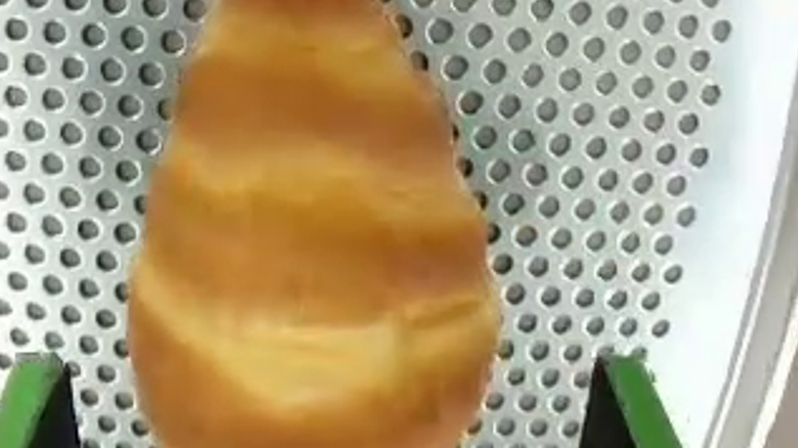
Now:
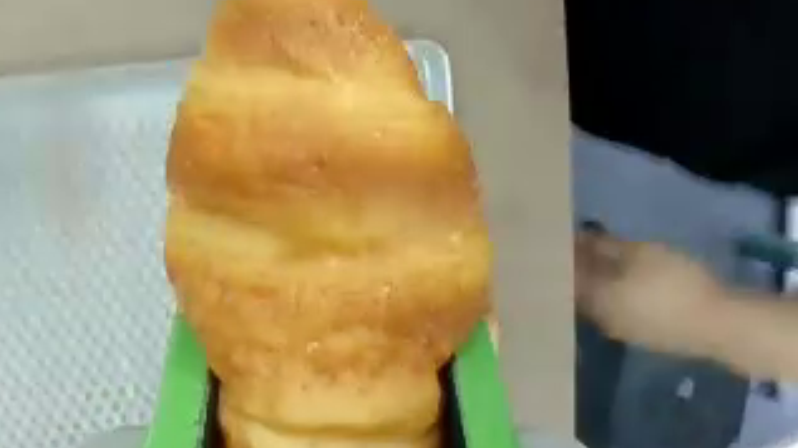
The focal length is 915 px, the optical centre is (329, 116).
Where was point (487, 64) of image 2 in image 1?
out of view
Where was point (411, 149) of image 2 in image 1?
moved
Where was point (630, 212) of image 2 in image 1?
out of view
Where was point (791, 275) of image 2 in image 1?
out of view
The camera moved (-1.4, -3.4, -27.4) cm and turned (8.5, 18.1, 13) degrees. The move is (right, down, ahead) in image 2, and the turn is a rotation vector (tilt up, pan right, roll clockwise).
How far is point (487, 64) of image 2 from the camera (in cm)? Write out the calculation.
Match in image 1: out of view, so can't triangulate
Depth by eye: about 49.0 cm
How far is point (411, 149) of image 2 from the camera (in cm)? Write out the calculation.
Match in image 1: it moved, so can't triangulate
Depth by eye: about 12.4 cm
